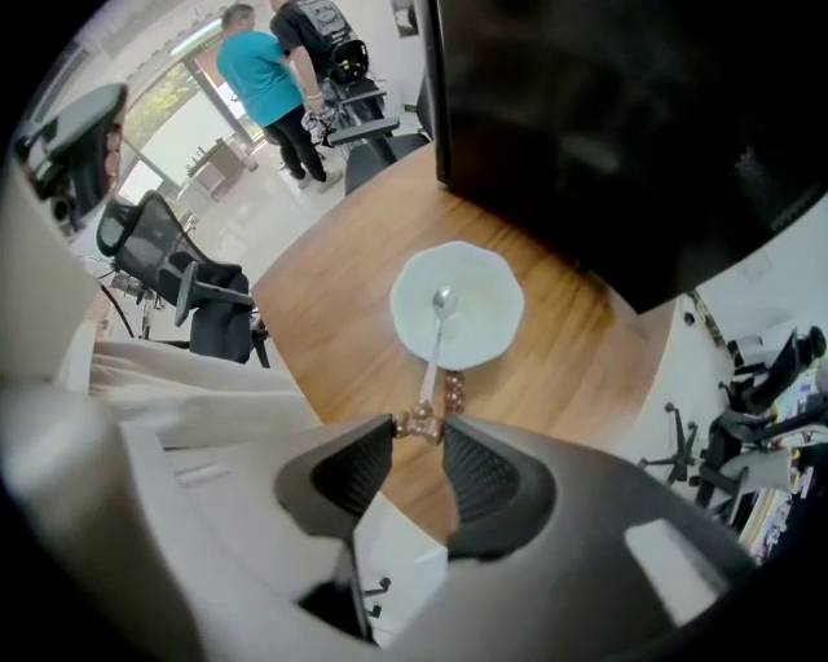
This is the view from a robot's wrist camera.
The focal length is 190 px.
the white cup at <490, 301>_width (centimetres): 10
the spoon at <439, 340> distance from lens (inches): 6
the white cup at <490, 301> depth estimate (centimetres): 15
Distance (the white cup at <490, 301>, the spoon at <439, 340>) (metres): 0.05
